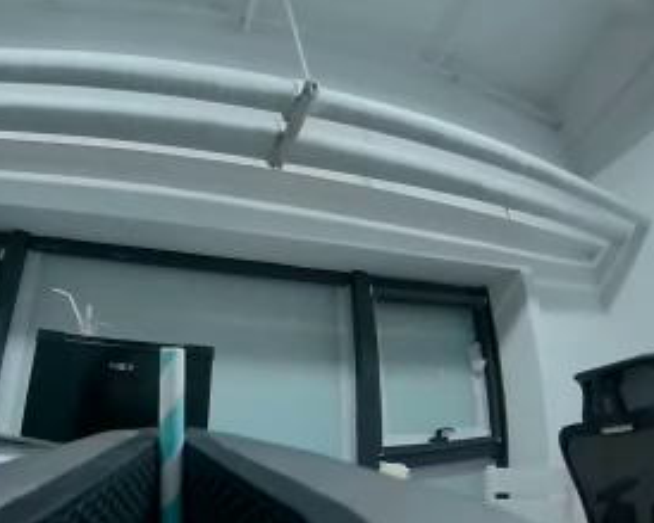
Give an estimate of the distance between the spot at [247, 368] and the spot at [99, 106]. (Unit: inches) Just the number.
48.6

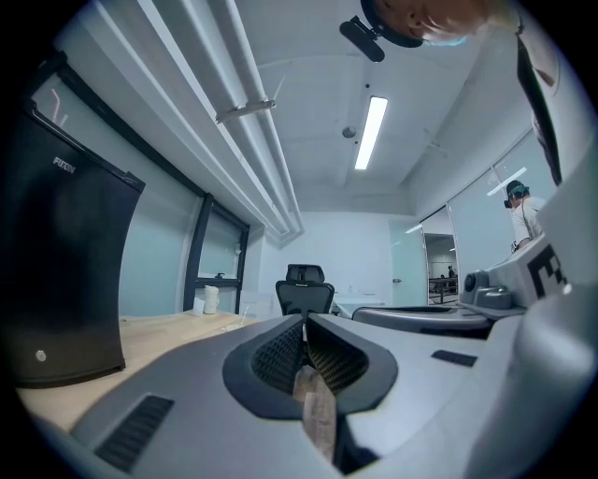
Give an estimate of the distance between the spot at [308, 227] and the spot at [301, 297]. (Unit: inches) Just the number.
80.1

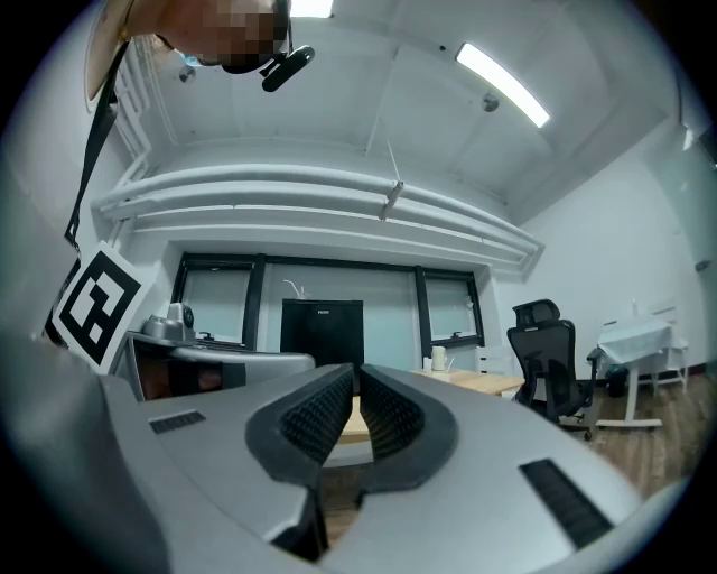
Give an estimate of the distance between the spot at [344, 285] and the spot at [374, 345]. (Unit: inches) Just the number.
26.4

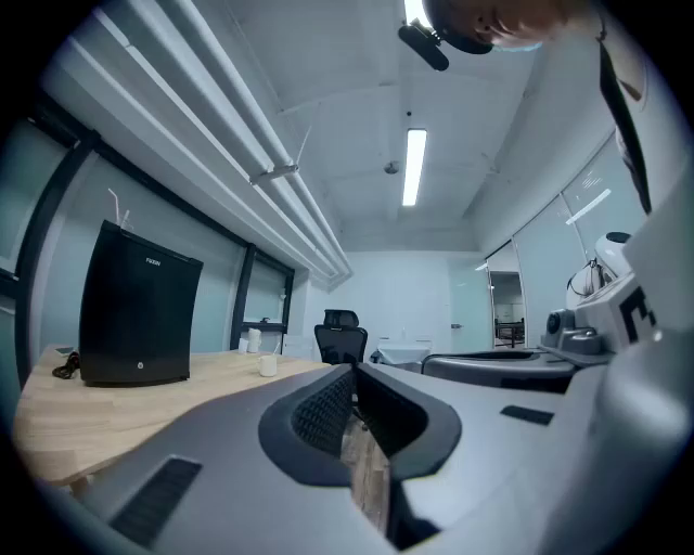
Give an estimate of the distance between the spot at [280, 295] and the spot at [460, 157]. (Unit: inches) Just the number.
132.6

